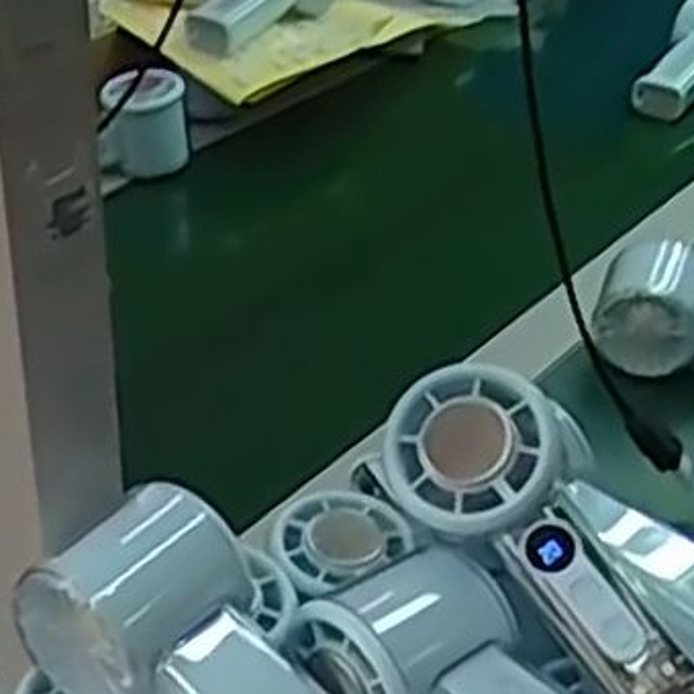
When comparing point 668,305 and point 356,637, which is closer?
point 356,637

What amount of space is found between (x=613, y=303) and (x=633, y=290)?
0.013 metres

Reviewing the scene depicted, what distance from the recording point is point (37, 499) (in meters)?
0.425

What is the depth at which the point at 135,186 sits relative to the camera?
90.9cm

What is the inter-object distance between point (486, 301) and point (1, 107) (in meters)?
0.787

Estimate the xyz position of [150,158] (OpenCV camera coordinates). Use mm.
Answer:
(-135, -129, 902)

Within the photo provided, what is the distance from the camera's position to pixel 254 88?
0.896 m

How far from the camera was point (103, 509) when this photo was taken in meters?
0.451

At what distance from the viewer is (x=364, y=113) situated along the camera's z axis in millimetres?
1120

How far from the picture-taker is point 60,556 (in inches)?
17.21

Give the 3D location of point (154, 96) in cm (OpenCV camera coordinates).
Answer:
(-12.9, -16.8, 88.6)

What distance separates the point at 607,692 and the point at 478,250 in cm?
72.2

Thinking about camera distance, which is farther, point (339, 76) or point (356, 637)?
point (339, 76)

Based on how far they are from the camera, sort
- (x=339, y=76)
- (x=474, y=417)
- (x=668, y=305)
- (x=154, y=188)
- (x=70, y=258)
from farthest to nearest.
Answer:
(x=339, y=76) > (x=154, y=188) > (x=668, y=305) > (x=474, y=417) > (x=70, y=258)

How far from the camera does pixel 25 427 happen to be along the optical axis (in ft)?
1.354

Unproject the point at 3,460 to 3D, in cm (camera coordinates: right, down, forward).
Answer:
(-11.2, 3.7, 42.7)

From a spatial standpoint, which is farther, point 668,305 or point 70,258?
point 668,305

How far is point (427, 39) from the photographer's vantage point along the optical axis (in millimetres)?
1110

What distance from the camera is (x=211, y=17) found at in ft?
3.023

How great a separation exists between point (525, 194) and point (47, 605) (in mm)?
765

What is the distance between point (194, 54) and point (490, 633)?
1.913ft

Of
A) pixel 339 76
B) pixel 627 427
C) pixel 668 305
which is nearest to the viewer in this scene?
pixel 627 427
